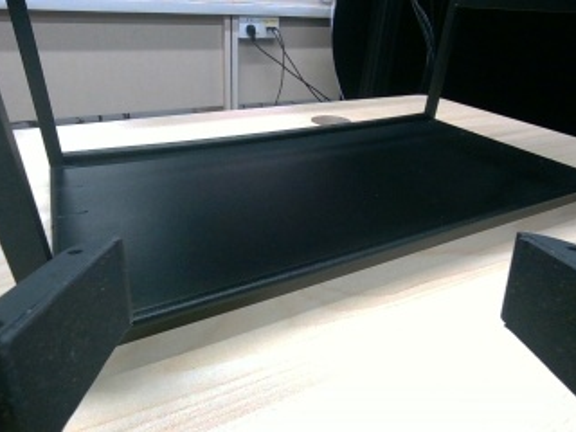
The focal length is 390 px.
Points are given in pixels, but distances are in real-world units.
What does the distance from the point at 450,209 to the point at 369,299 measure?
0.13 metres

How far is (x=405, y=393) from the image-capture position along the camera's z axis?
0.17m

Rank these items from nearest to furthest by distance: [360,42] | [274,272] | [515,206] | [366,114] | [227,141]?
[274,272]
[515,206]
[227,141]
[366,114]
[360,42]

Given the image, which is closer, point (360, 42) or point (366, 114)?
point (366, 114)

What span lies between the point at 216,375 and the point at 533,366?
151 millimetres

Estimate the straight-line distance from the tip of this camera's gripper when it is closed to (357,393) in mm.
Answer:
92

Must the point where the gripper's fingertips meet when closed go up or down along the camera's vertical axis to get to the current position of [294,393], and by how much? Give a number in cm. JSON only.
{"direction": "down", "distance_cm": 6.8}

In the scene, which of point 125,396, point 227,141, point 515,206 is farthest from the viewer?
point 227,141

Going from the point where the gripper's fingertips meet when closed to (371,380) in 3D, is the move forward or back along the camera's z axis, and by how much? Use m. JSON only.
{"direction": "forward", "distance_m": 0.062}

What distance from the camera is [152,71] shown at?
1.39m

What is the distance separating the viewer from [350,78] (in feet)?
4.84

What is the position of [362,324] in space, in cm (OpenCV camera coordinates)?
(3.9, 5.8, 20.7)

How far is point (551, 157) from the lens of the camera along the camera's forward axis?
47.6 cm

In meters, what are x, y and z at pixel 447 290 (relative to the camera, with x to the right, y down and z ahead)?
(0.096, 0.045, 0.237)

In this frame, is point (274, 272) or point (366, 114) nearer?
point (274, 272)

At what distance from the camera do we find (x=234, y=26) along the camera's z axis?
1441 millimetres

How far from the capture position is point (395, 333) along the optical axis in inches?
8.00

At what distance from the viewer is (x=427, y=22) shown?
1.27 metres

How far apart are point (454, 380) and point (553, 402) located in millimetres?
42

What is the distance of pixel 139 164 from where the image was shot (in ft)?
1.16

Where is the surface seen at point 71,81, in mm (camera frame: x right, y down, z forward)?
(-722, -447, 1292)

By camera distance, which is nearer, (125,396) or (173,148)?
(125,396)

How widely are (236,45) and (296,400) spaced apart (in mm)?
1503

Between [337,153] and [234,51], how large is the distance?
4.026 ft

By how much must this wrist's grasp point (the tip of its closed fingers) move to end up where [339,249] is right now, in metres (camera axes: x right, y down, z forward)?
(0.024, 0.013, 0.134)

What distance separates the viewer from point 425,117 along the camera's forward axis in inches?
21.50

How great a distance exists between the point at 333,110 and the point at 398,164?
10.63 inches
